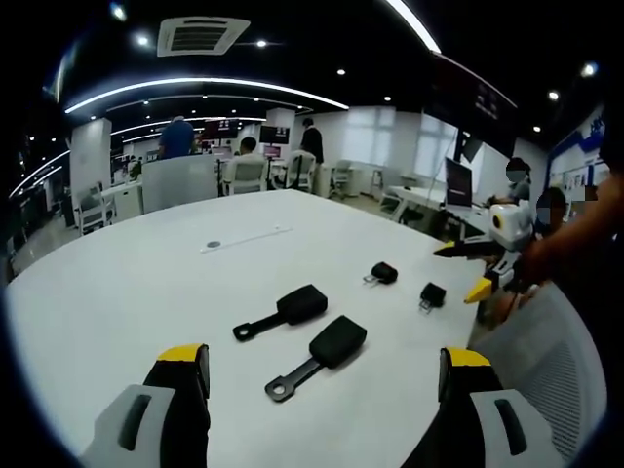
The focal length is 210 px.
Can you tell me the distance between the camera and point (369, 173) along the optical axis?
13.514 ft

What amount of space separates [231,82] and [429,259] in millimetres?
4398

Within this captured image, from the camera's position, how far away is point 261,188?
2483mm

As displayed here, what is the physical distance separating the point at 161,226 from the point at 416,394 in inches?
33.88

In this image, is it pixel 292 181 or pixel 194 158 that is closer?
pixel 194 158

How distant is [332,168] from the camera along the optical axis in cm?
360.4

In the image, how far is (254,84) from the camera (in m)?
2.987

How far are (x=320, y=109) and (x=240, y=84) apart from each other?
235.4 cm

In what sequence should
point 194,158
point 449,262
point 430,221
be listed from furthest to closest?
point 430,221 > point 194,158 > point 449,262

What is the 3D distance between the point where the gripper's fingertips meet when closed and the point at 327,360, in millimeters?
142

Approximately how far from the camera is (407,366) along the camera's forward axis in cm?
23.9

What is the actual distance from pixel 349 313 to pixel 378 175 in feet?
13.528

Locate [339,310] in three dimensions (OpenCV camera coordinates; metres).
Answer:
(0.031, 0.106, 0.341)

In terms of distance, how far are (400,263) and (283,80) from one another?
4.510 m

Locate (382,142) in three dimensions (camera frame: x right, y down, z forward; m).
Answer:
(1.278, -2.227, 3.782)

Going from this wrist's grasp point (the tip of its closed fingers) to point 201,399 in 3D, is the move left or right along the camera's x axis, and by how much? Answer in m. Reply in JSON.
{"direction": "left", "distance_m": 0.051}

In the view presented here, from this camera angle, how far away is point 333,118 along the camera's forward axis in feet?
14.704

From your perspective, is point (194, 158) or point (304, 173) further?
point (304, 173)

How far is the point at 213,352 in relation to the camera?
0.230m

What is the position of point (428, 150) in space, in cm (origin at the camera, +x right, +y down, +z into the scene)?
(200.2, -184.4, 317.3)

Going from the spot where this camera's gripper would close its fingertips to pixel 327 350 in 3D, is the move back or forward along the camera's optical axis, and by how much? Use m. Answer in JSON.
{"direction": "forward", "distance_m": 0.125}

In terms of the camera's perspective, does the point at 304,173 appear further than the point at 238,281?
Yes

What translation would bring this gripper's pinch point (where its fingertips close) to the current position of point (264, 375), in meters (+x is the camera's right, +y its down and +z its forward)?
(-0.075, 0.100, 0.100)

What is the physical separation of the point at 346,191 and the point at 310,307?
410.6 cm

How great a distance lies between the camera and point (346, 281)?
0.420m

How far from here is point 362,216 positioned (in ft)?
2.769

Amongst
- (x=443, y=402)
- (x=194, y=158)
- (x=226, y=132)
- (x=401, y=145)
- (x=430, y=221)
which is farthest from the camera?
(x=401, y=145)
